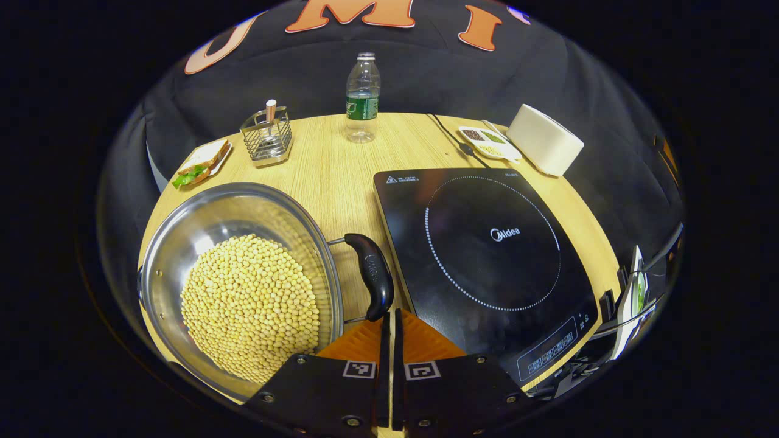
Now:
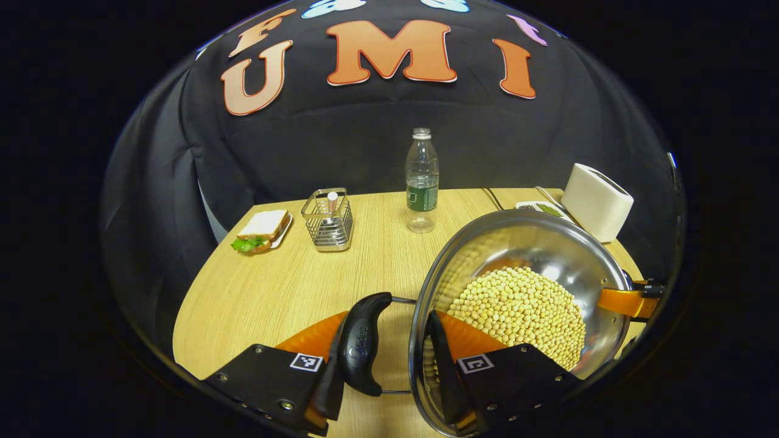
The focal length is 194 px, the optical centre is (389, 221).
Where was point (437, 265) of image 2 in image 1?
moved
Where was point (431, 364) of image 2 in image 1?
on the gripper
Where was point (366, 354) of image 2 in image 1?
on the gripper
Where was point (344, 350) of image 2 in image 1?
on the gripper
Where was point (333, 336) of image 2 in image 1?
on the gripper
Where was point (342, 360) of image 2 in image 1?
on the gripper
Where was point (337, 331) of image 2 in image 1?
on the gripper
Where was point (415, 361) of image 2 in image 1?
on the gripper
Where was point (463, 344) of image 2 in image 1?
on the gripper
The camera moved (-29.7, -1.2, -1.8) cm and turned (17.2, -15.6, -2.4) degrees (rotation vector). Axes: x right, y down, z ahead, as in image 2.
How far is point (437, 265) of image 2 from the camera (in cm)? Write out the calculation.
Same point in image 1: it moved, so can't triangulate
Estimated depth ≈ 13.1 cm
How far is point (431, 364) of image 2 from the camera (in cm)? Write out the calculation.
Same point in image 1: it moves with the camera, so can't triangulate
Estimated depth ≈ 8.0 cm
